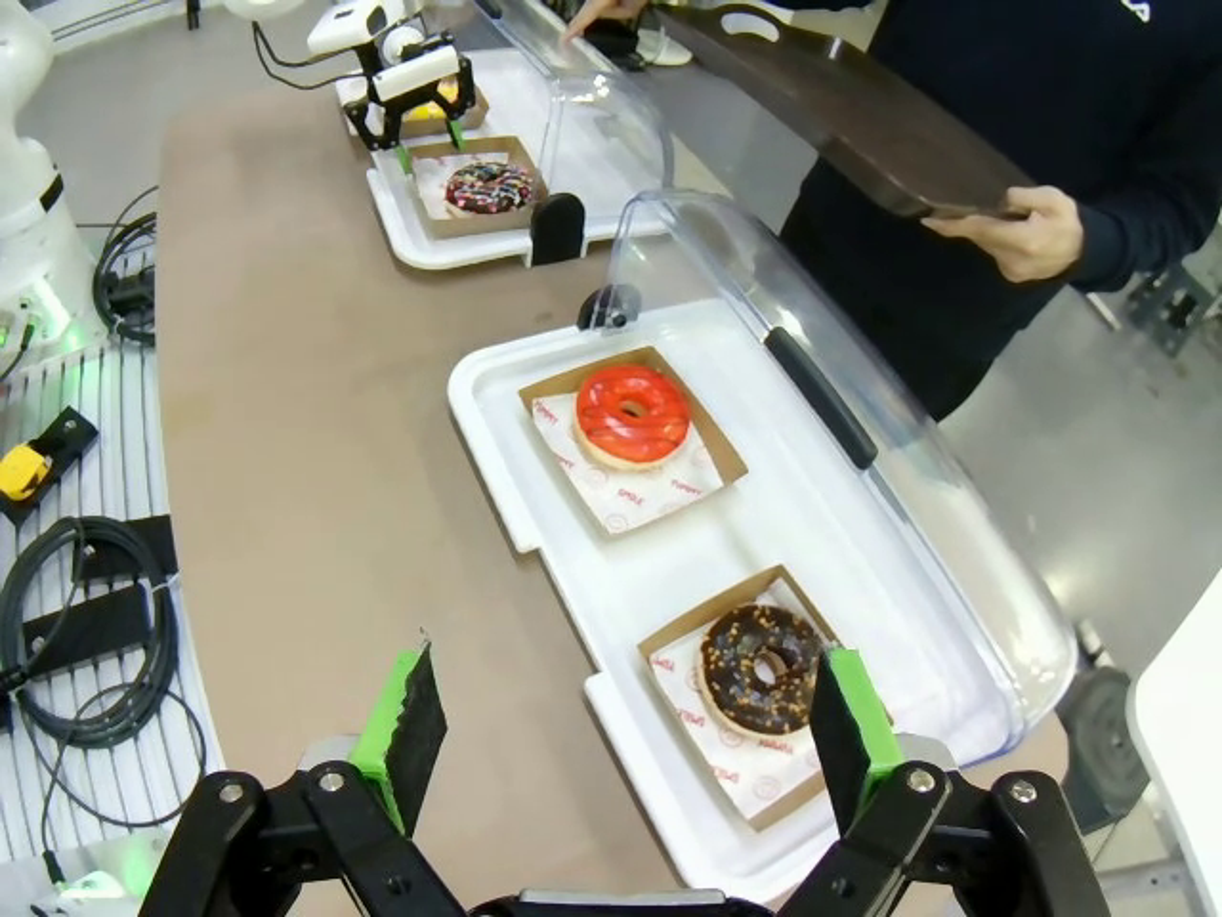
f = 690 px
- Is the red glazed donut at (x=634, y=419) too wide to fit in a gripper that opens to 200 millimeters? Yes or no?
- no
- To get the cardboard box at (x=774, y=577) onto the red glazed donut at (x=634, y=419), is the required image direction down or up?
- up
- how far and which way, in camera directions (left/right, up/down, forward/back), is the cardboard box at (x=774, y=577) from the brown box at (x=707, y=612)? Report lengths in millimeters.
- 50 millimeters to the right, 20 millimeters up and 18 millimeters forward
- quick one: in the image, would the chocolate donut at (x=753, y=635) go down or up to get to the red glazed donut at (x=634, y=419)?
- up
